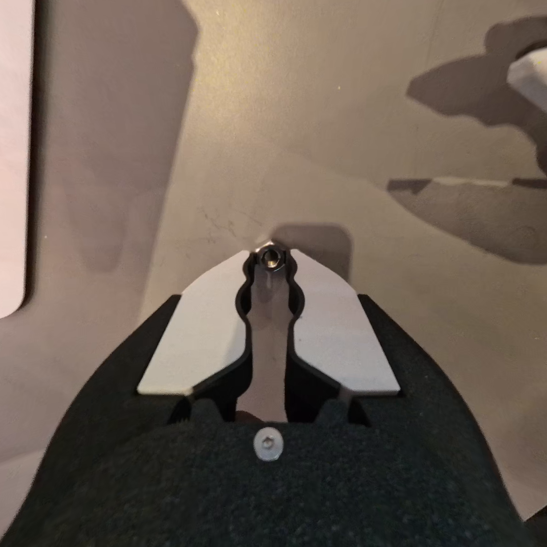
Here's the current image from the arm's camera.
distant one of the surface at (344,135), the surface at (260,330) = the surface at (260,330)
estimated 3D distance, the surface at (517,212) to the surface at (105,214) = 9.1 in
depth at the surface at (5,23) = 3.9 in
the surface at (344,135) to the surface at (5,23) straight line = 5.9 in
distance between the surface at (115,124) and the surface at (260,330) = 5.4 in
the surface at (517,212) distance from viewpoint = 5.6 in
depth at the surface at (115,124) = 4.7 in
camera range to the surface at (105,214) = 5.3 in
